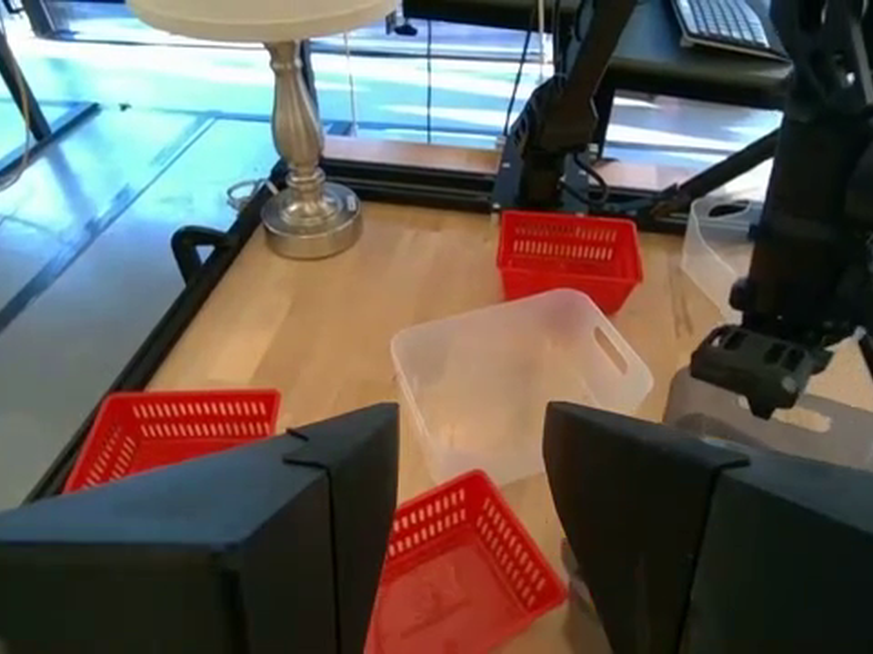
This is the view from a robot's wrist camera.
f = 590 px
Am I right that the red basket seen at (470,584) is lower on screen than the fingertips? yes
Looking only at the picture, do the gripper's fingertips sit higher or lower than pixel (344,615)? higher
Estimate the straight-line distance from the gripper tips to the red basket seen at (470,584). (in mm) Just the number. 383
